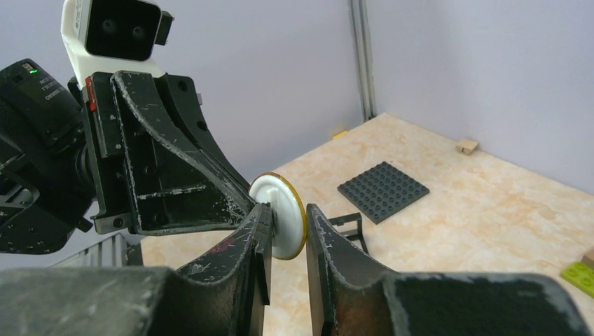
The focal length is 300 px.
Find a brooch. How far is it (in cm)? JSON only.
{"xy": [280, 217], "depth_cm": 14.0}
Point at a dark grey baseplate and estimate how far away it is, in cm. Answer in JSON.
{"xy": [383, 190], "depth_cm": 59.6}
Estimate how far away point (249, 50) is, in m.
0.663
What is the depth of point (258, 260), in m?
0.088
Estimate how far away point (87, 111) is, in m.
0.178
